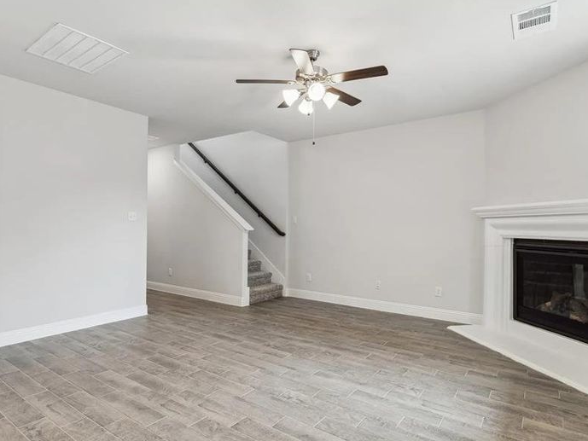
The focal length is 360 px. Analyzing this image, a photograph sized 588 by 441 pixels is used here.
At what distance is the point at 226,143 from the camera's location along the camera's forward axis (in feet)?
22.9

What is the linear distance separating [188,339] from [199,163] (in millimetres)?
4487

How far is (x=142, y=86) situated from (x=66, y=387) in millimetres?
2867

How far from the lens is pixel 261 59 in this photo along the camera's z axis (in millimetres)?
3079

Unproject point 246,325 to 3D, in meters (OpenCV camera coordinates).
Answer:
(-0.59, 1.28, 4.38)

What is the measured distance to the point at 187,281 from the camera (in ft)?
19.9

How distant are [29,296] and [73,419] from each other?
2.03m

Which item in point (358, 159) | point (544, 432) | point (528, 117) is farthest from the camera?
point (358, 159)

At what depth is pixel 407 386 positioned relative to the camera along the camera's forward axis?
9.23 ft

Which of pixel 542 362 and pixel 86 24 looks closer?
pixel 86 24

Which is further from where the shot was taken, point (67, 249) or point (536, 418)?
point (67, 249)

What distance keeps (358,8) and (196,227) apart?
14.4 ft

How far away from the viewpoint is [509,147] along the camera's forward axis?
13.8ft

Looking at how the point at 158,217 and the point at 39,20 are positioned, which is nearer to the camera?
the point at 39,20

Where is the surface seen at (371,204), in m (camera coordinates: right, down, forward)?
(1.14, -0.24, 5.45)

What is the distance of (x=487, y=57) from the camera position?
316 centimetres

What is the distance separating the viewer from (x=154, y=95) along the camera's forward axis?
3937mm

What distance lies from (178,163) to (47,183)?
2.64m

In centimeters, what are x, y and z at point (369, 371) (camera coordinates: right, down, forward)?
(62, 127, 309)

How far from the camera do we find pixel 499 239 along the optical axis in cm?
422

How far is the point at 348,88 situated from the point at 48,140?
3.27 metres

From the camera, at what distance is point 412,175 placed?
16.8 feet

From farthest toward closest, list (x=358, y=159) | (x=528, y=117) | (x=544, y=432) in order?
(x=358, y=159) → (x=528, y=117) → (x=544, y=432)
